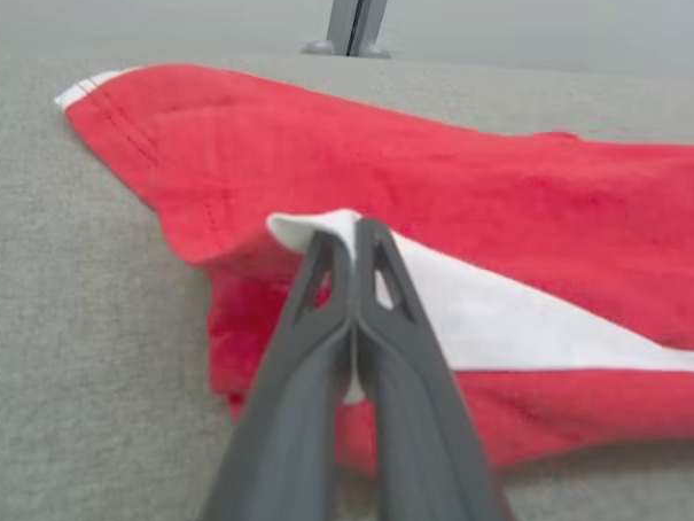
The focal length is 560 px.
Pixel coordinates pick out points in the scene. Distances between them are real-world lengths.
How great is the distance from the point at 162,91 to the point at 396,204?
0.407ft

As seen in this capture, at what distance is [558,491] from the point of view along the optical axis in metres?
0.162

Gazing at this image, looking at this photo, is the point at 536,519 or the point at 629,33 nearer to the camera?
the point at 536,519

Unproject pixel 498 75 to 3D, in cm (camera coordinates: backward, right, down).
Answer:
(-36.0, 10.1, -12.3)

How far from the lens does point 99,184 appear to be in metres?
0.210

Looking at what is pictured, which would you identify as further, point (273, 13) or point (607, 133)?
point (273, 13)

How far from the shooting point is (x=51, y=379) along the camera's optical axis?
0.513 feet

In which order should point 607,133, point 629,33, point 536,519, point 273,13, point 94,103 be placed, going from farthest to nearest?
point 629,33 → point 273,13 → point 607,133 → point 94,103 → point 536,519

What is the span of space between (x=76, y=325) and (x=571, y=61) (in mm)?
751

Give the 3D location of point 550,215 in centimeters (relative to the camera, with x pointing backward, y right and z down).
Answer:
(-17.6, 6.5, -1.4)

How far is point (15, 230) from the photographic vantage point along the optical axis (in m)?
0.188

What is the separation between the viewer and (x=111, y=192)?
0.209m

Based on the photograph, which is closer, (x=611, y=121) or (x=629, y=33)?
(x=611, y=121)

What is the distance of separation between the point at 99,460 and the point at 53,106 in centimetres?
16.8

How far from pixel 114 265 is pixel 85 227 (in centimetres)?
2.1

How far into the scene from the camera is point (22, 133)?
22.6 centimetres

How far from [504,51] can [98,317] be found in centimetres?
66.7

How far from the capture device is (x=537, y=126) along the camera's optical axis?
0.306m

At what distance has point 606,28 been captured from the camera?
2.337 feet

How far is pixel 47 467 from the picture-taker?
14.2 cm

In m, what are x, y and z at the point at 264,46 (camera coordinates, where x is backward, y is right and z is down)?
(-0.617, -0.094, -0.243)

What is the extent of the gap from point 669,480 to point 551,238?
0.263ft

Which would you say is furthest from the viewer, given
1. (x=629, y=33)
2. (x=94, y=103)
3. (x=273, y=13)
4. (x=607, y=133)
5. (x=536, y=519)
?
(x=629, y=33)
